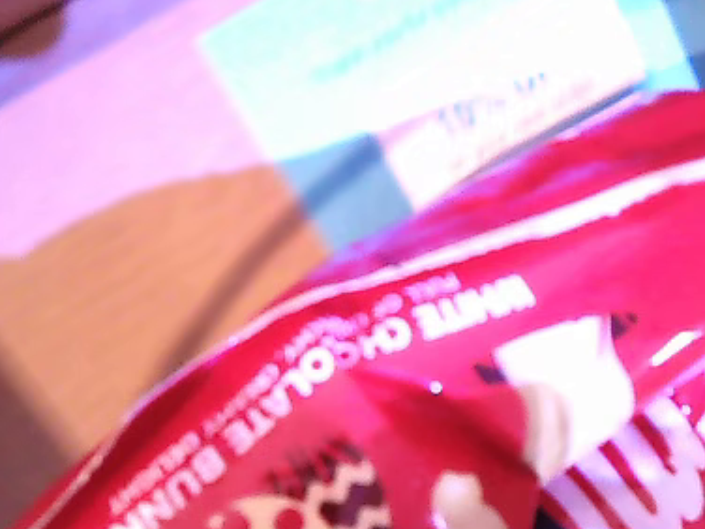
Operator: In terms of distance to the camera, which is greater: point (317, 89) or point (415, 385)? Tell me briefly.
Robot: Point (317, 89), by depth.
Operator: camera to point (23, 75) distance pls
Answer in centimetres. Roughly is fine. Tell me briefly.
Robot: Approximately 14 cm.
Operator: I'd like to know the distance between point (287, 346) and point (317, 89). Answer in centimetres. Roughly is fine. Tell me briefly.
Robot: roughly 7 cm
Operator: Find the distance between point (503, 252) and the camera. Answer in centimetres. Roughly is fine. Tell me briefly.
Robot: Approximately 9 cm.
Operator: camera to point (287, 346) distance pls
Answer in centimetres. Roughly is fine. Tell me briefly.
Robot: 9 cm.
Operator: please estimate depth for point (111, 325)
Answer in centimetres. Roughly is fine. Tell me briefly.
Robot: Approximately 15 cm.
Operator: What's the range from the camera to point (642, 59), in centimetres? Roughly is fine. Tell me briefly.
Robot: Point (642, 59) sits about 15 cm away.
